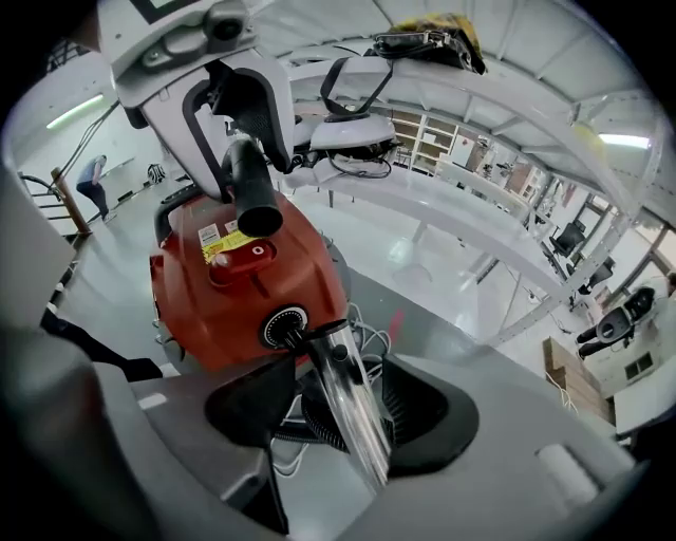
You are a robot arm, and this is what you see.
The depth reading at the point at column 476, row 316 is 28 inches.
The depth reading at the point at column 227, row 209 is 6 inches.
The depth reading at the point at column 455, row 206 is 18 inches.
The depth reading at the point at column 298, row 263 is 5 inches.
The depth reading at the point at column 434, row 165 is 149 inches.
